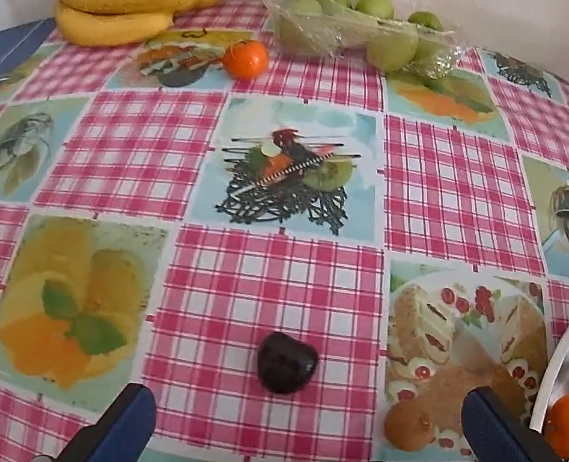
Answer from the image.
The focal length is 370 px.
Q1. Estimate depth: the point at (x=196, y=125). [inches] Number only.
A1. 10.5

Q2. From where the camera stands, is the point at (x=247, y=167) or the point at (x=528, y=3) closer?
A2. point at (x=247, y=167)

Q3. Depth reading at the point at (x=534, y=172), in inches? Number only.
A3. 10.3

